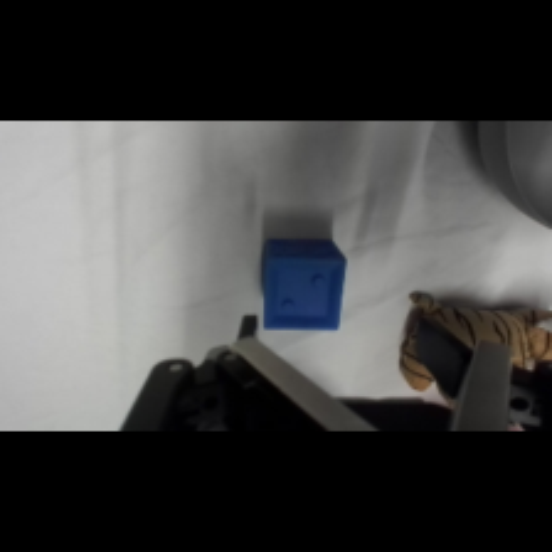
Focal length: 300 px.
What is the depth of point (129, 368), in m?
0.285
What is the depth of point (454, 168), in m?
0.229
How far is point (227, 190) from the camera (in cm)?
23.0
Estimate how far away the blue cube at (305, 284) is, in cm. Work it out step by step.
Actual size ~ 5.5 cm
Edge pixels: (264, 284), (343, 284)
Size in pixels = 343 - 264 = 79 px
Distance from the camera = focal length * actual size / size in pixels = 300 * 5.5 / 79 = 20.9 cm
